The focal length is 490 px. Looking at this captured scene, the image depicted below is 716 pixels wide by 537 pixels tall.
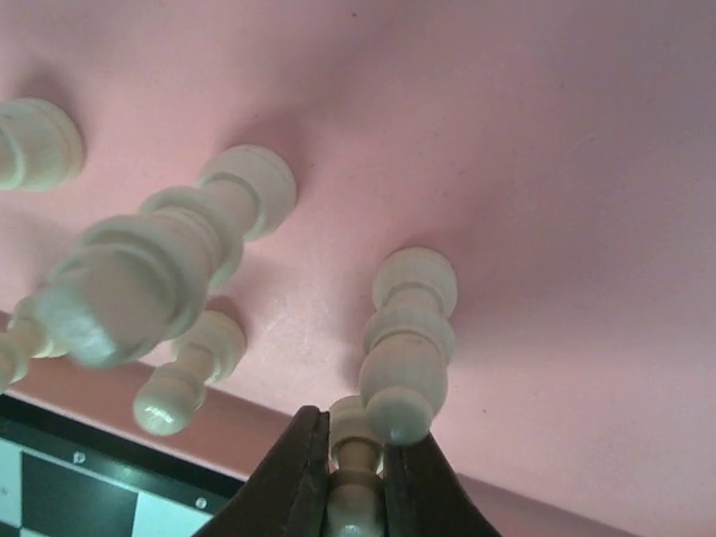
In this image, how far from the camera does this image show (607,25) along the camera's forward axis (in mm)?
77

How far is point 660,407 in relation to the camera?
10.5cm

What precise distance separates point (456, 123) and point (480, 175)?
0.011m

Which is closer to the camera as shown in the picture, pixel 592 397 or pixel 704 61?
pixel 704 61

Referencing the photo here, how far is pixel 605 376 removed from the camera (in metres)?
0.103

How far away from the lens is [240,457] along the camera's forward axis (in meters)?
0.115

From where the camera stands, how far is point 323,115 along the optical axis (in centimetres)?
8.9

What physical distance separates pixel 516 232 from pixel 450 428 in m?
0.050

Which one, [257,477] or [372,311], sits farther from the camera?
[372,311]

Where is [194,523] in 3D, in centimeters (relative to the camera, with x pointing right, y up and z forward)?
(-4.1, -6.4, 12.3)

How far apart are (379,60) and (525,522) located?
11.0 centimetres

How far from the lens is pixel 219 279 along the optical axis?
0.226 ft

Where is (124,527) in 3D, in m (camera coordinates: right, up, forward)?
(-0.061, -0.068, 0.128)

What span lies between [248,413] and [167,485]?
2.6cm

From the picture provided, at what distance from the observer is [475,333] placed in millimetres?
104

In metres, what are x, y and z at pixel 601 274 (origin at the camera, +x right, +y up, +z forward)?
(0.047, -0.001, 0.094)

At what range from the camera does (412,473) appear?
6.6 centimetres

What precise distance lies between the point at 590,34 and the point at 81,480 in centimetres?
14.7

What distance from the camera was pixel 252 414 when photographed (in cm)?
12.0

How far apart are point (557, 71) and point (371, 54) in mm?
31

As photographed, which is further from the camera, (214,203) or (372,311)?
(372,311)
